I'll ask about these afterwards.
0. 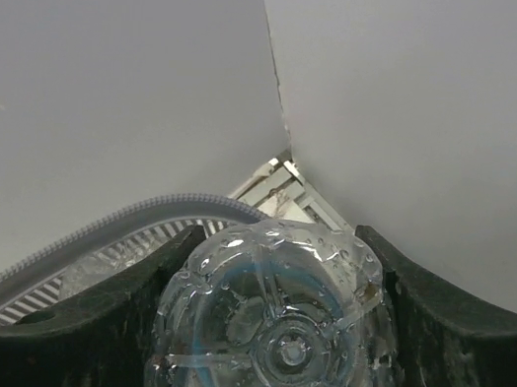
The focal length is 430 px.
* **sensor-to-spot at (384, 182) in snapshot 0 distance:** 0.411 metres
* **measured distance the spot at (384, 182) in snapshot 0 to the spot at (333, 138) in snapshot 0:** 0.077 metres
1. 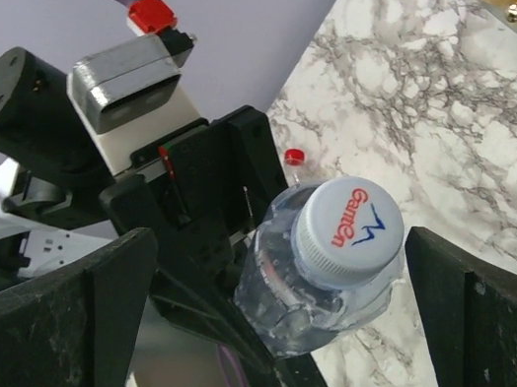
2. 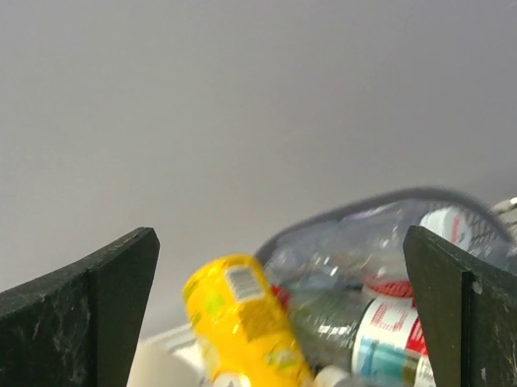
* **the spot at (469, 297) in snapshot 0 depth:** 0.082 metres
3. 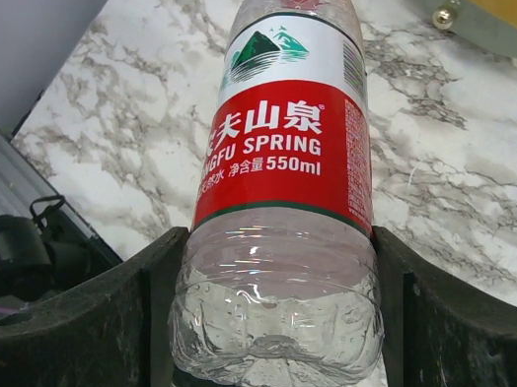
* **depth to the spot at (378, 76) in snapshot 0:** 0.310 metres
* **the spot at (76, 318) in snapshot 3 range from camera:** 0.077 metres
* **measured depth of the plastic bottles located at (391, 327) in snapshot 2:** 0.294 metres
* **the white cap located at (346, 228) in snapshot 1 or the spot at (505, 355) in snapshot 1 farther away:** the white cap located at (346, 228) in snapshot 1
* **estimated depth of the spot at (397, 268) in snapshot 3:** 0.105 metres
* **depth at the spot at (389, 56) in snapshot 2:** 0.428 metres
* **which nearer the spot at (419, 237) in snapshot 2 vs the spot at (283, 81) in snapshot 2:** the spot at (419, 237) in snapshot 2
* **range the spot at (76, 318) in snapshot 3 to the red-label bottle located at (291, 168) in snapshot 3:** 0.067 metres
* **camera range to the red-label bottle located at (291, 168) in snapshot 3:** 0.122 metres
